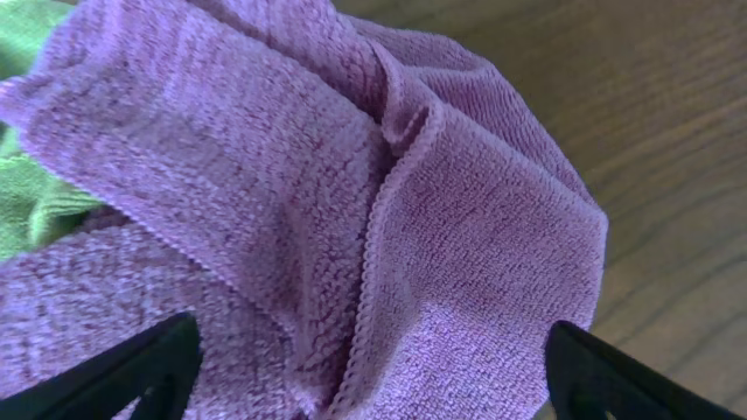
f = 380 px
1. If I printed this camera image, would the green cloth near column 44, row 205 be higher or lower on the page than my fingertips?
Higher
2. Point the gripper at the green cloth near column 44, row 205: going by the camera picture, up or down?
Up
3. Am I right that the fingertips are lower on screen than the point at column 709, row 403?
No
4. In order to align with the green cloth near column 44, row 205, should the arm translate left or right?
Left
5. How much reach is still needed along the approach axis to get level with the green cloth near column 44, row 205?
2.9 cm
